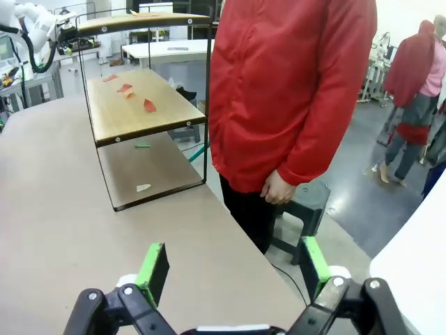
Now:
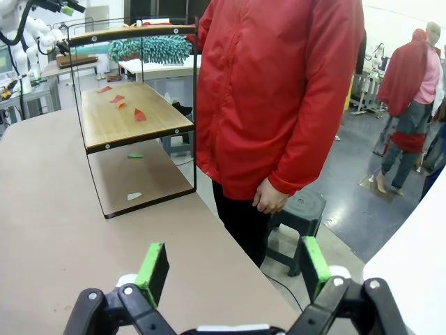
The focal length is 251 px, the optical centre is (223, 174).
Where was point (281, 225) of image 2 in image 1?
[285, 213]
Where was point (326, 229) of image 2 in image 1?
[329, 218]
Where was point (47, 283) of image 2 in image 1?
[57, 279]
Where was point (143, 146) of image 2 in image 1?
[151, 135]
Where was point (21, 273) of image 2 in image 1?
[30, 270]
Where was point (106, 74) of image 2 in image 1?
[108, 58]
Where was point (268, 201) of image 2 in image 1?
[277, 192]
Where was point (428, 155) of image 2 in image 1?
[432, 147]
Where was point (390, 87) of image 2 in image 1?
[396, 78]
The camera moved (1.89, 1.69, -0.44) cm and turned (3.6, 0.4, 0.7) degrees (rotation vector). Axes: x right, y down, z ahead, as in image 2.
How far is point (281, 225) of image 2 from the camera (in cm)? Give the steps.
Same point in image 1: (285, 213)
Lens distortion: small
With the camera's turn undone = (285, 213) rotated by (-3.6, -0.4, -0.7) degrees = (284, 228)
Parallax in x = 284 − 281 = 3 px, too small to triangulate
Estimated depth ≈ 162.6 cm
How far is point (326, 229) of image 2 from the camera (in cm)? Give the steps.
Same point in image 1: (329, 218)
Lens distortion: too large to triangulate
Estimated depth ≈ 171.0 cm
